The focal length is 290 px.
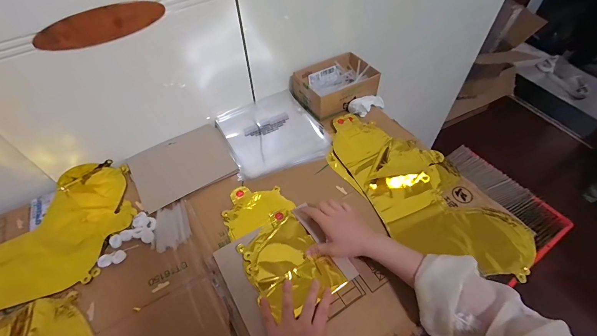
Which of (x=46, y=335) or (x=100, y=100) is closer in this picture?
(x=46, y=335)

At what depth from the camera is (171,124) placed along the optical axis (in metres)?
0.703

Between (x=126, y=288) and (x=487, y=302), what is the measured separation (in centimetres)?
54.1

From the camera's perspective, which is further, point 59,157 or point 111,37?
point 59,157

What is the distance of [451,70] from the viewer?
137.8 centimetres

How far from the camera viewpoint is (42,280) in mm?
483

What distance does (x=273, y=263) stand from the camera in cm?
49.4

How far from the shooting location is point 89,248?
51.7 cm

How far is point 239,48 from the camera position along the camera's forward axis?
2.223ft

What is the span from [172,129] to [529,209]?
1.050m

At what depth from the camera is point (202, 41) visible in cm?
64.1

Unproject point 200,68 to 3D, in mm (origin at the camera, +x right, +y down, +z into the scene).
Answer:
(-226, -231, 672)

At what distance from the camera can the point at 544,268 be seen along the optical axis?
5.380 feet

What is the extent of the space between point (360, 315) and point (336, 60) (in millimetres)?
622

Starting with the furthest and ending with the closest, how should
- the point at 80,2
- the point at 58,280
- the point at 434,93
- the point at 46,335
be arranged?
the point at 434,93, the point at 80,2, the point at 58,280, the point at 46,335

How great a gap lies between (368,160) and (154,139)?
0.501 meters

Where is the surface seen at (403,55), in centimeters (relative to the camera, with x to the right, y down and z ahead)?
(52.1, -55.7, 144.7)

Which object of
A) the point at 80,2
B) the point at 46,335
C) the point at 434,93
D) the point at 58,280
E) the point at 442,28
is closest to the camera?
the point at 46,335

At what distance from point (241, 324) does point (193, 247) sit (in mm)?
156

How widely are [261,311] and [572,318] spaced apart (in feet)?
6.522

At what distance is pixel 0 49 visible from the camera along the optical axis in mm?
455

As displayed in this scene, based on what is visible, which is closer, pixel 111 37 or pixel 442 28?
pixel 111 37

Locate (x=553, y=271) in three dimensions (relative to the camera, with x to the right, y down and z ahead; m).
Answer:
(1.417, 0.577, 1.619)
